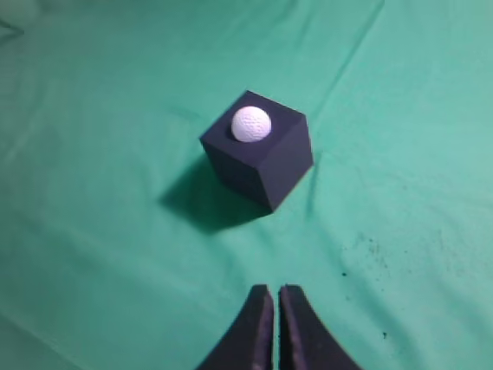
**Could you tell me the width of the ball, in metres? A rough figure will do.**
0.04m

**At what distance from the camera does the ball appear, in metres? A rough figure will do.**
0.42m

